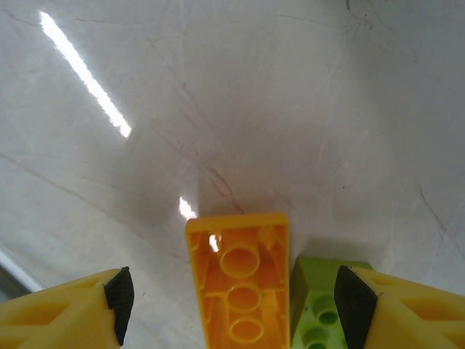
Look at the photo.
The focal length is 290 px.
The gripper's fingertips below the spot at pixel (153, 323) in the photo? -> No.
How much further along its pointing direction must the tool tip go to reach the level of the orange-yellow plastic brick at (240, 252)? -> 0.6 cm in the pointing direction.
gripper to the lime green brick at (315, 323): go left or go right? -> It's right for the lime green brick at (315, 323).
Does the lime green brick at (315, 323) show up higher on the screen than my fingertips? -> No.
